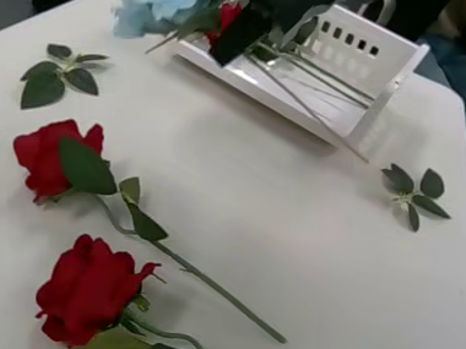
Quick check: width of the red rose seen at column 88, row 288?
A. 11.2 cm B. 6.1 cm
B
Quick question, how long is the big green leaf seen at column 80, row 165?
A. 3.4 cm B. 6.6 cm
B
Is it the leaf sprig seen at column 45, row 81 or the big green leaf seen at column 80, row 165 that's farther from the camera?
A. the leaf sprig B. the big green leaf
A
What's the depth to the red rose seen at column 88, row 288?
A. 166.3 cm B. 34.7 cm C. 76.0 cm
B
